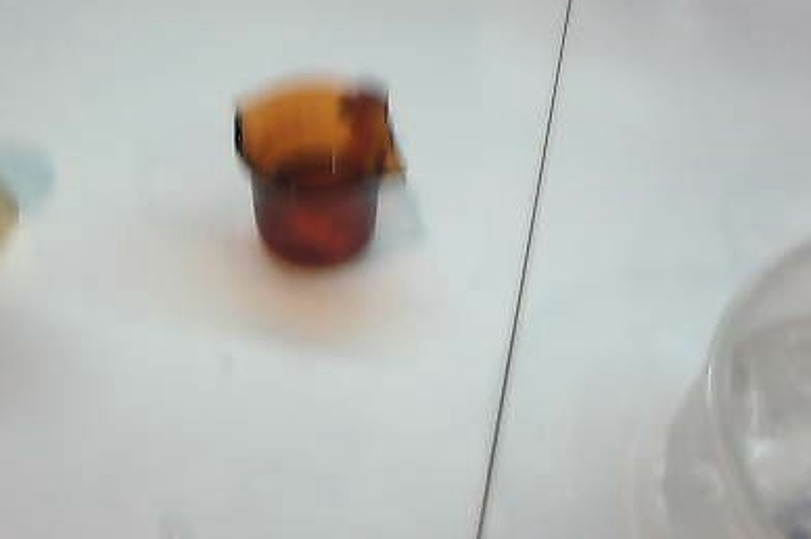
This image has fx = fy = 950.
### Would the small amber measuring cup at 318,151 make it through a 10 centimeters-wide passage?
Yep.

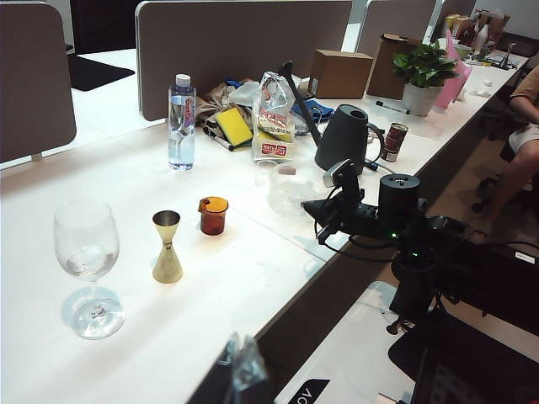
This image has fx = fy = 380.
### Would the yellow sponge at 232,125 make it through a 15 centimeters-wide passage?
Yep.

